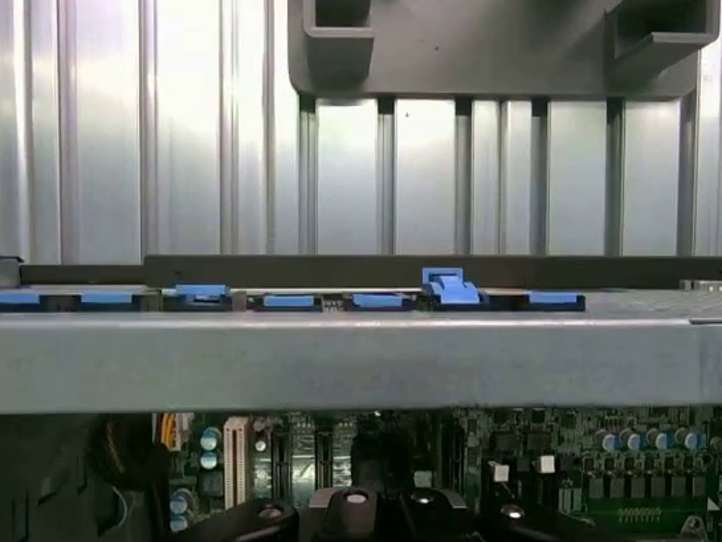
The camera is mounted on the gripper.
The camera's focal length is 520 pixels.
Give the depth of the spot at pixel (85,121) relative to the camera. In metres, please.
0.255 m.
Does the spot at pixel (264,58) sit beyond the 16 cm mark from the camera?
Yes.
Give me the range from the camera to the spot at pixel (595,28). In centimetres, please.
26.8 cm.
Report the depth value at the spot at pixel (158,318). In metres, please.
0.098 m.
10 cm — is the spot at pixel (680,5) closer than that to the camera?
No.
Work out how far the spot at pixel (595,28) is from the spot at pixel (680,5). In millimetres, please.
37 mm.
